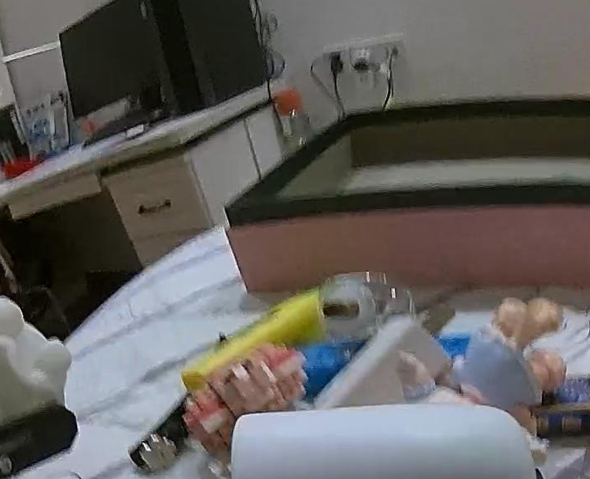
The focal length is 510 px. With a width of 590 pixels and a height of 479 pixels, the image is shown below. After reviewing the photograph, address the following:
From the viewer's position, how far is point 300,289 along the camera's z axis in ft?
1.038

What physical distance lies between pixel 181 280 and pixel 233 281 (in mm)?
51

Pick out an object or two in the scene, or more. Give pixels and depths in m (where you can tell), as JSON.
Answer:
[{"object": "brick-built toy", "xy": [247, 388], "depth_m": 0.175}, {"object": "doll", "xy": [496, 359], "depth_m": 0.154}, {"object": "pale hair dryer", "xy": [380, 476], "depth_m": 0.074}, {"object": "yellow marker", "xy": [255, 339]}]

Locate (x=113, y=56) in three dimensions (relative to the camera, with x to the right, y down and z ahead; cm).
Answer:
(-63.2, -63.2, 158.9)

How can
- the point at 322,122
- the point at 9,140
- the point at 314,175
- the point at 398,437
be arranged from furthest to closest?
1. the point at 9,140
2. the point at 322,122
3. the point at 314,175
4. the point at 398,437

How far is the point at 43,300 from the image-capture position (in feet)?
5.900

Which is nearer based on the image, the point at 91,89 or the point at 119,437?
the point at 119,437

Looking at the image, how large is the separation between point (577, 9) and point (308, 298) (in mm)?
1230

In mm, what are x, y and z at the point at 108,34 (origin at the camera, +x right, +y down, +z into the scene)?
(-652, -708, 1560)

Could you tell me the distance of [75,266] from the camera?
256.1cm

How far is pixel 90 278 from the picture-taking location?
2.536 m

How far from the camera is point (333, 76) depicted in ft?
4.801

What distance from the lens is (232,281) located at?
1.159ft

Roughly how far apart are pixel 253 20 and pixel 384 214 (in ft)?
4.335

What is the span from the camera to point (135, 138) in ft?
4.233

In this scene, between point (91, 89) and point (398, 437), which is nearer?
point (398, 437)

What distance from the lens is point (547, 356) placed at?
0.162 metres

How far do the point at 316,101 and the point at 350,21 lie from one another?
0.883 feet
